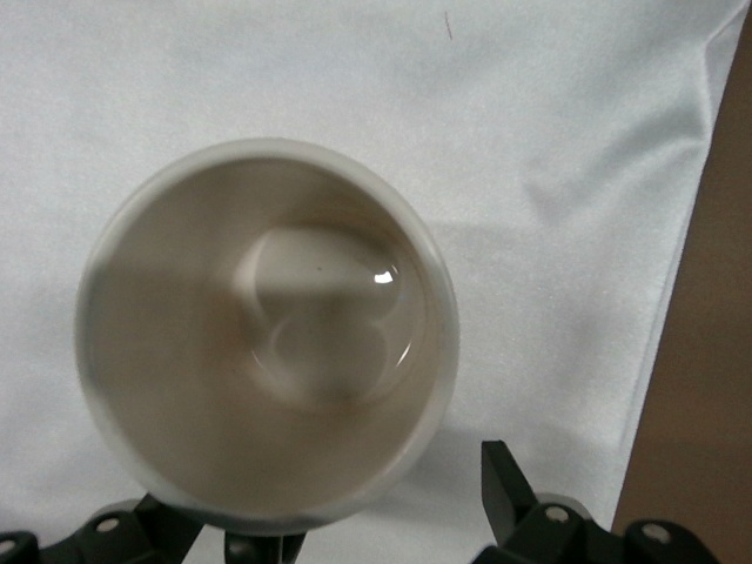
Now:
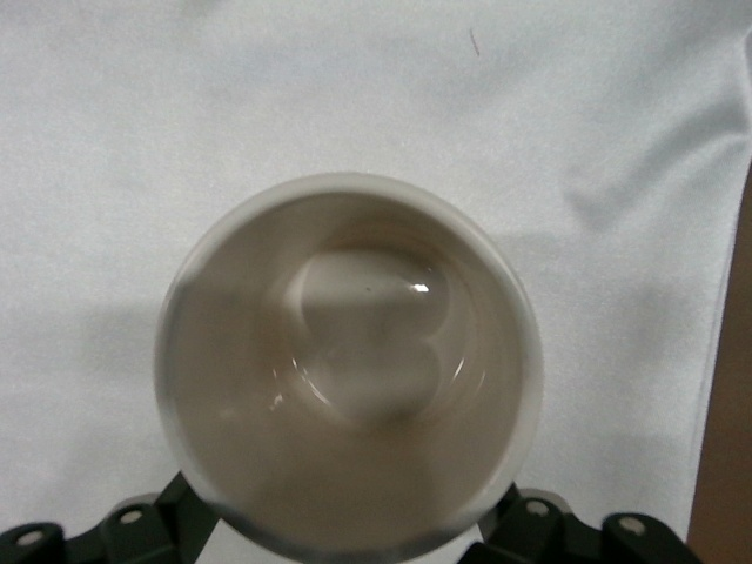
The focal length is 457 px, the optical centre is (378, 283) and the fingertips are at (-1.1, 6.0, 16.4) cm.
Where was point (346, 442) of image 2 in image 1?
[290, 419]
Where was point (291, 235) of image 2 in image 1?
[240, 204]
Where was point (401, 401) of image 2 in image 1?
[347, 381]
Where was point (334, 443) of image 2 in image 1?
[278, 419]
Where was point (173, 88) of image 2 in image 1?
[143, 44]
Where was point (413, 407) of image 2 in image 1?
[358, 387]
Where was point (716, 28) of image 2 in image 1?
[680, 32]
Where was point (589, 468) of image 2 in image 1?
[522, 456]
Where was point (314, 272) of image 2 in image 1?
[269, 246]
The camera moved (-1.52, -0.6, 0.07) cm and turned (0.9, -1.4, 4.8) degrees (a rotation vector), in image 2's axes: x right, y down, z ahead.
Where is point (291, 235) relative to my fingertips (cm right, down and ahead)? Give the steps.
Match in image 1: (240, 204)
Lens distortion: small
Without the rotation = (240, 204) rotated by (-0.9, 1.4, -4.8) degrees = (247, 223)
Disparity in x = 247 - 291 = -44 px
Pixels from centre = 247 - 378 = -131 px
Depth = (focal length * move right - pixels from centre * move ahead) / disparity = (457 * (-1.52) - (-131) * 0.07) / (-44) = (-694.64 - (-9.17)) / (-44) = -685.47 / (-44) = 15.6 cm
Right of the camera = (x - centre x) * depth / focal length = (291 - 378) * 15.6 / 457 = -3.0 cm
Down from the camera = (y - centre y) * depth / focal length = (235 - 283) * 15.6 / 457 = -1.6 cm
Offset = (right, down, depth) - fingertips = (-3.0, -1.6, 15.6) - (-1.1, 6.0, 16.4) = (-1.9, -7.6, -0.8) cm
Between the fingers? no
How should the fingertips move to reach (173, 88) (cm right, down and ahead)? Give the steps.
Match in image 1: (143, 44)
Lens distortion: small
Without the rotation = (143, 44) rotated by (-0.9, 1.4, -4.8) degrees = (140, 76)
Disparity in x = 140 - 173 = -33 px
Pixels from centre = 140 - 378 = -238 px
Depth = (focal length * move right - pixels from centre * move ahead) / disparity = (457 * (-1.52) - (-238) * 0.07) / (-33) = (-694.64 - (-16.66)) / (-33) = -677.98 / (-33) = 20.5 cm
Right of the camera: about -9.3 cm
Down from the camera: about -8.9 cm
Offset = (right, down, depth) - fingertips = (-9.3, -8.9, 20.5) - (-1.1, 6.0, 16.4) = (-8.2, -14.9, 4.1) cm
Between the fingers? no
